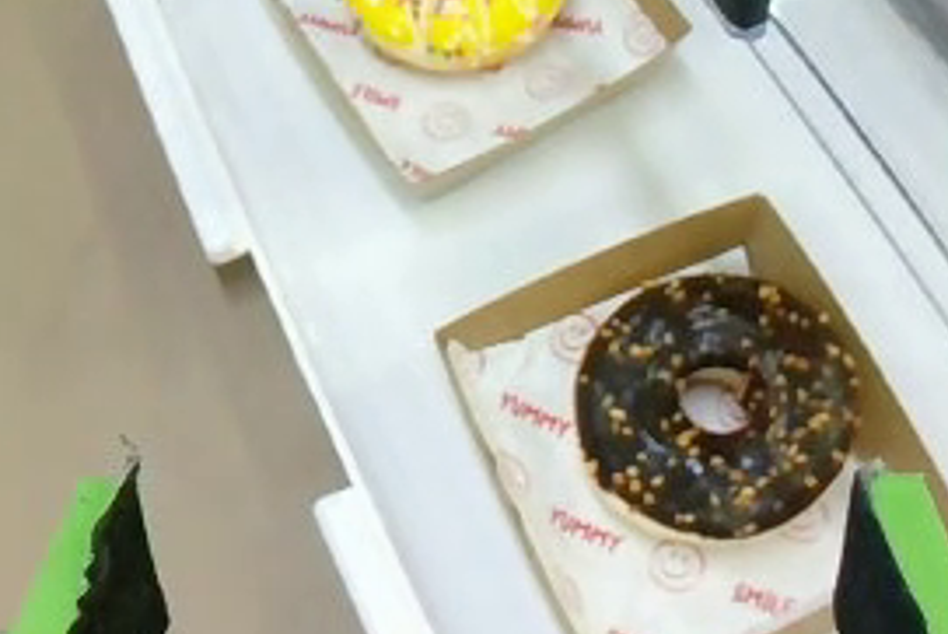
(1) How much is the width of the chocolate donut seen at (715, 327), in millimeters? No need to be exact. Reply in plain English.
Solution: Around 92 mm across.
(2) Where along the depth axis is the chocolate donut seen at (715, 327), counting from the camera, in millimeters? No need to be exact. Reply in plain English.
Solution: Estimated at 412 mm.
